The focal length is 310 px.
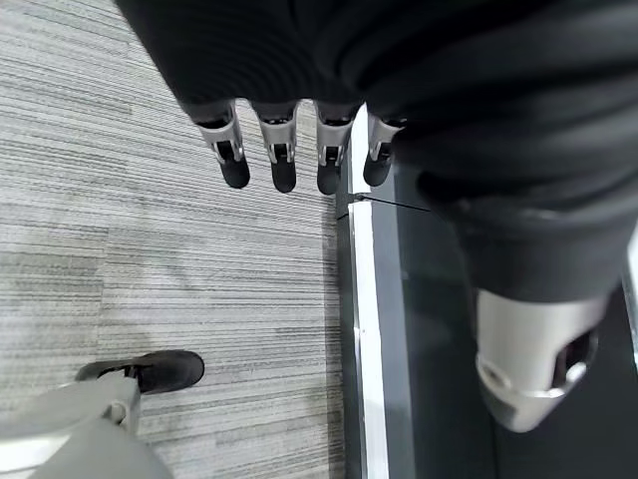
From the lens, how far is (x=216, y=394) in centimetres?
55.8

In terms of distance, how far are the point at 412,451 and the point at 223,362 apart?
0.372 metres

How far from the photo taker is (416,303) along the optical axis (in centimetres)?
60.8

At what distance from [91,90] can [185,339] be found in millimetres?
468

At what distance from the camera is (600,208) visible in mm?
38

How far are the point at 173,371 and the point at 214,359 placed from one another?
7.0 cm

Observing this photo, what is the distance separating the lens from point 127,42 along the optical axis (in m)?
0.585

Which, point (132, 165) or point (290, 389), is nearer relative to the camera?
point (132, 165)

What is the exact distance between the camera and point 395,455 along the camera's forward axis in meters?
0.532

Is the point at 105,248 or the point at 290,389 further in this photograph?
the point at 290,389

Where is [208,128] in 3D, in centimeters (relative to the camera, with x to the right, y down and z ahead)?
(-4.8, -5.3, 12.9)

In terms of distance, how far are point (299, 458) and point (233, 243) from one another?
0.439 metres

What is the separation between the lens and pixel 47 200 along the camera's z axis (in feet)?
1.615

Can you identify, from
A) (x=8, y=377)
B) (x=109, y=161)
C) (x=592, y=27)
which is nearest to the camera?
(x=592, y=27)

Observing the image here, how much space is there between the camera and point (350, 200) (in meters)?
0.619

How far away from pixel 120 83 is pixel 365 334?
637mm

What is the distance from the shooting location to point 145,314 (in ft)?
1.735

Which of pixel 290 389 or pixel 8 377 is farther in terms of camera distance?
pixel 290 389

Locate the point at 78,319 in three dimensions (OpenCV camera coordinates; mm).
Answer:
(-389, 100, 489)

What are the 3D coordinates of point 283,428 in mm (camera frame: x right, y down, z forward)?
(-81, 333, 601)

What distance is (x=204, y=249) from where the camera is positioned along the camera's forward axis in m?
0.589

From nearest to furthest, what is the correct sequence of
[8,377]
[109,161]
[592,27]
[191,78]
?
[592,27]
[191,78]
[8,377]
[109,161]

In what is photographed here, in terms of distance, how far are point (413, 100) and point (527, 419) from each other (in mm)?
63
